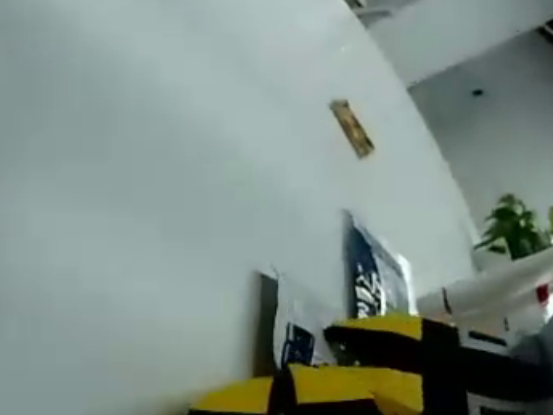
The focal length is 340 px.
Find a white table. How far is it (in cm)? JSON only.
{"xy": [20, 147], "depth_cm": 8.0}
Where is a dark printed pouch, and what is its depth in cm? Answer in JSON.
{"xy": [376, 280], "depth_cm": 22.9}
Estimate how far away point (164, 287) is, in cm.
10.5
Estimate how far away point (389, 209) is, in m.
0.330
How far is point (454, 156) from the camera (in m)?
2.814
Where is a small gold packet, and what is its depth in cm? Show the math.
Location: (352, 126)
Edges: (336, 100), (368, 154)
Size in pixels = sqrt((368 - 336)^2 + (154 - 100)^2) = 63 px
Physical size: about 6.2 cm
Distance = focal length * physical size / size in pixels = 340 * 6.2 / 63 = 33.5 cm
